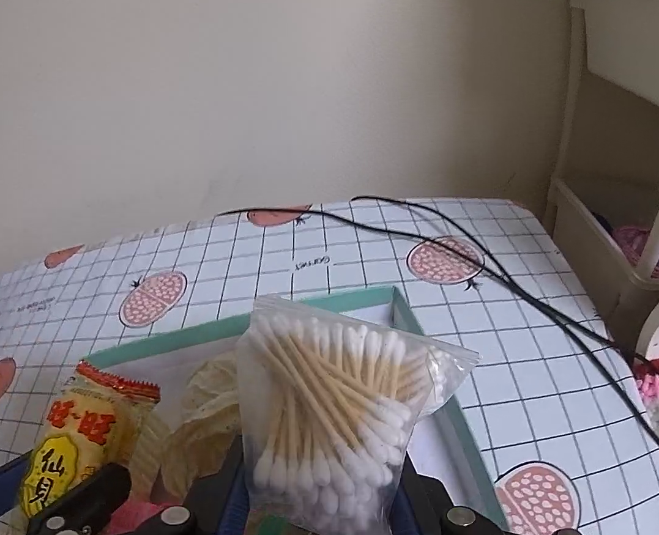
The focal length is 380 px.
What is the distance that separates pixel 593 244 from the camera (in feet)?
1.12

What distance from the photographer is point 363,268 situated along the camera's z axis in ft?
1.02

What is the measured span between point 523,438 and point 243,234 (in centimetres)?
30.3

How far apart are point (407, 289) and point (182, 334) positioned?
16.9 centimetres

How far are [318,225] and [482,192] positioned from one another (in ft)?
0.78

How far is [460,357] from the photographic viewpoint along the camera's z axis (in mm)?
138

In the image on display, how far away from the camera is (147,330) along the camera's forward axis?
27.9 cm

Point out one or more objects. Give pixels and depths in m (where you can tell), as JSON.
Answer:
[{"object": "snack packet", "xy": [81, 441], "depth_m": 0.115}, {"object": "black cable", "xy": [547, 309]}]

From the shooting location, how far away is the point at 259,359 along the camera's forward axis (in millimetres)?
118

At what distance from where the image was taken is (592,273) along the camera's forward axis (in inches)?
13.74

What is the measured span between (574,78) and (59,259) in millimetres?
670

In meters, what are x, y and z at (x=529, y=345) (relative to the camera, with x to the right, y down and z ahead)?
(0.142, 0.049, 0.236)

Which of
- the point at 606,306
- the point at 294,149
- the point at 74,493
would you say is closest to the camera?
the point at 74,493

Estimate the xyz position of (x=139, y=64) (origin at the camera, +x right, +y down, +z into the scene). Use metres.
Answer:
(-0.208, -0.246, 0.348)

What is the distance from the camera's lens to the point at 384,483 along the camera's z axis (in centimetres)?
8.6

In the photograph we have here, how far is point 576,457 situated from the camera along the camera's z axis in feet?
0.55

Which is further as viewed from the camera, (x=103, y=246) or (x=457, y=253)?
(x=103, y=246)

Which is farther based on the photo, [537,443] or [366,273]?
[366,273]
